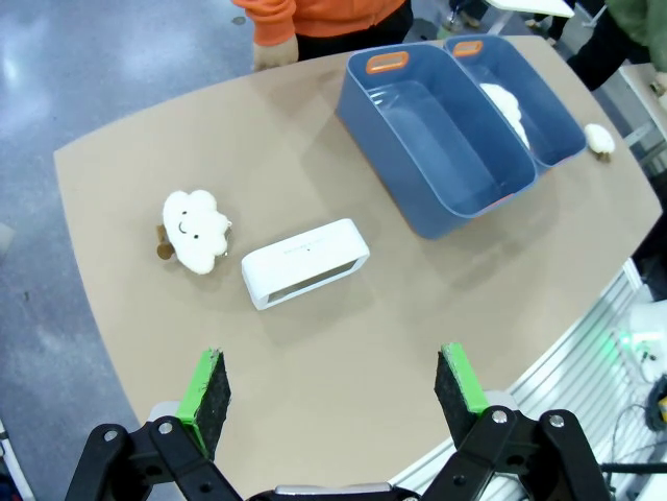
- What's the depth of the spot at pixel (246,44) in this frame? Give it in metres. Roughly is fine. Answer in JSON.
- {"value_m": 1.73}
- Let me know the depth of the spot at pixel (566,325). Give it in metres. Roughly is fine. Answer in JSON.
- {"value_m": 0.53}
- How far does the camera sit from the spot at pixel (265,98)? Give it in metres. Roughly is fine. Answer in JSON.
- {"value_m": 0.53}
